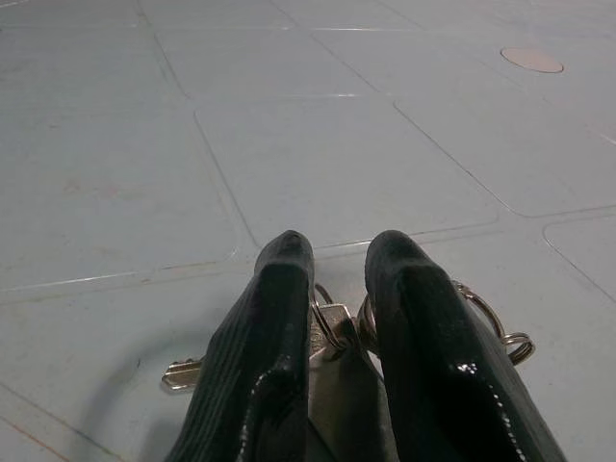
Q: How far back from the lens is the point near (333, 322)?
A: About 11.9 cm.
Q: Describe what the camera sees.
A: Two dark, glossy gripper fingers reach in from the bottom of the view over a bunch of metal items, including a key and some rings. They are on a pale grey surface crossed by thin lines. The rest of the surface is mostly bare, apart from a pinkish oval mark towards the upper right.
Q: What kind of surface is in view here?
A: It is a smooth, pale grey surface marked with thin lines and a few faint stains.
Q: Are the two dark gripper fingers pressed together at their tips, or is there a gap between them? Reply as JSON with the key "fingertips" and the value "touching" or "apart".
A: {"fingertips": "apart"}
Q: which is nearer, pixel (485, 257) or pixel (7, 320)
A: Pixel (7, 320).
Q: Let me know the depth of pixel (382, 100).
A: About 21.8 cm.
Q: Give me the depth of pixel (358, 133).
A: About 19.0 cm.
